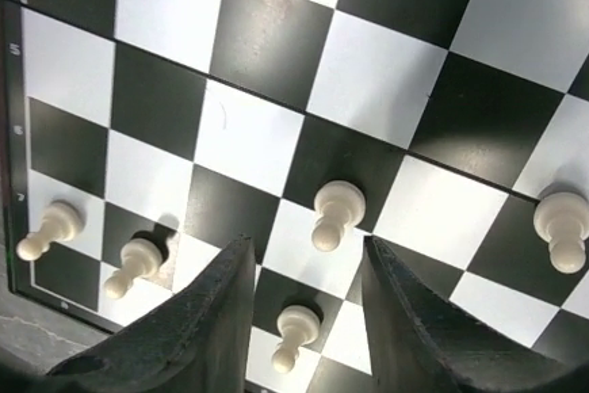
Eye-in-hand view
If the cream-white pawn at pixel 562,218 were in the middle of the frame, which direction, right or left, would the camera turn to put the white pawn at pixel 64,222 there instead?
left
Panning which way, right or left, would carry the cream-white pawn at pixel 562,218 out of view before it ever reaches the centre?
left
